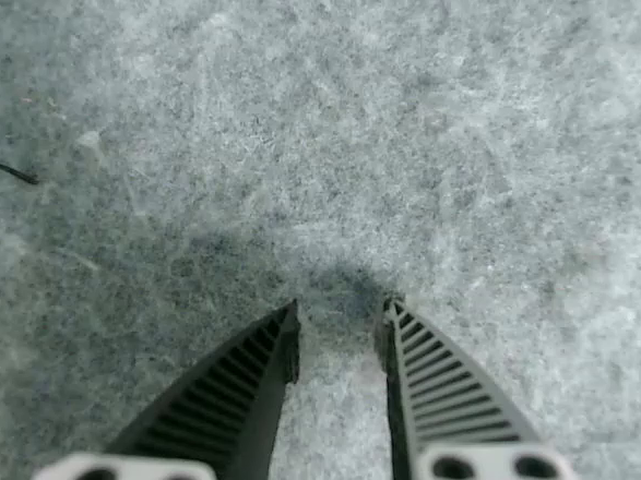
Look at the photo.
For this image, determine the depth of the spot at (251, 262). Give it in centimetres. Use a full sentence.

In this image, the depth of the spot at (251, 262) is roughly 13.6 centimetres.

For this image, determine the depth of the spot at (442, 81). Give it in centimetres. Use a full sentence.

In this image, the depth of the spot at (442, 81) is roughly 13.9 centimetres.

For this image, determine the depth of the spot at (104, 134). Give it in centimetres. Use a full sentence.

In this image, the depth of the spot at (104, 134) is roughly 13.9 centimetres.

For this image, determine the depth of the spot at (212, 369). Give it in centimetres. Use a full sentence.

In this image, the depth of the spot at (212, 369) is roughly 10.4 centimetres.

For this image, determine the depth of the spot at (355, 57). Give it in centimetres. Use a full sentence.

In this image, the depth of the spot at (355, 57) is roughly 14.0 centimetres.

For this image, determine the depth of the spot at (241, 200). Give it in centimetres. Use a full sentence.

In this image, the depth of the spot at (241, 200) is roughly 13.7 centimetres.

